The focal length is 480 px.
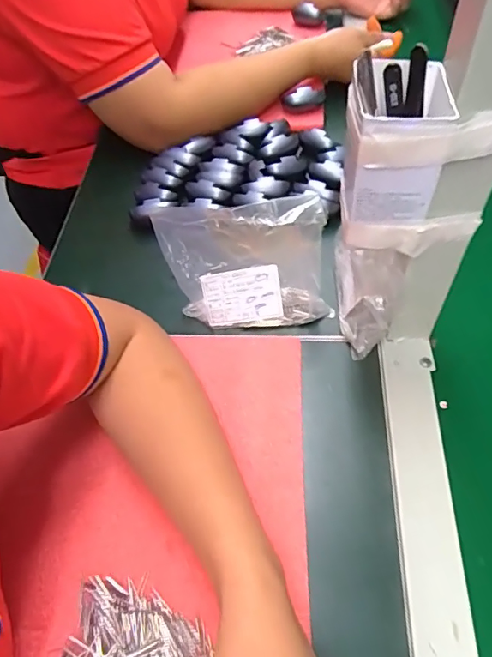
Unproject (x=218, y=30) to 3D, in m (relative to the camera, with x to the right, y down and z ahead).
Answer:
(-0.045, -0.484, 0.780)

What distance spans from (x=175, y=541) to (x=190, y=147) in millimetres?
436

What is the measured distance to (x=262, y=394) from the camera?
16.15 inches

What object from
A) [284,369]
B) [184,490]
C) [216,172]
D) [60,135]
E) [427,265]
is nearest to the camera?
[184,490]

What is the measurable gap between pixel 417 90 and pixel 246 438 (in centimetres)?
27.1

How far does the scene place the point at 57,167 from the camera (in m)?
0.714

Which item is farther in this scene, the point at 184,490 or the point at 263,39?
the point at 263,39

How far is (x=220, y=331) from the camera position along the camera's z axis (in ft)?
1.505

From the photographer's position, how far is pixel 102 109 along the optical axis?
0.574 meters

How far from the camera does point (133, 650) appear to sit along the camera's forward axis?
31.1 centimetres

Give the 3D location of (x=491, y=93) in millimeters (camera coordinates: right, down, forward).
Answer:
(128, -122, 250)

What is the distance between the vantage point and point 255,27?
76.5 centimetres

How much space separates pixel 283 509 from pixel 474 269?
0.373 metres

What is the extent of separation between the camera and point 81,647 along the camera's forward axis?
0.317 meters

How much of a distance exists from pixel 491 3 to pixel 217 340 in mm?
314

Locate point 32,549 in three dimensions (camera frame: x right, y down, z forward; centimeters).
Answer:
(-15.9, 16.4, 35.6)

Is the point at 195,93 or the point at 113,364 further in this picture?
the point at 195,93

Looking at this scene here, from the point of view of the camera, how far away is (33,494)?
0.380 m

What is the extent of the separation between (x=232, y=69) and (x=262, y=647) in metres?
0.588

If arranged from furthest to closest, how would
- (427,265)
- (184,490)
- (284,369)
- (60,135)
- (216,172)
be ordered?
1. (60,135)
2. (216,172)
3. (284,369)
4. (427,265)
5. (184,490)

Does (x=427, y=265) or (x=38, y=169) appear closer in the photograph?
(x=427, y=265)

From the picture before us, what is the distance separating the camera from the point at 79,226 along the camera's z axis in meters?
0.567

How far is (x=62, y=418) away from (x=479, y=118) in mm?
370
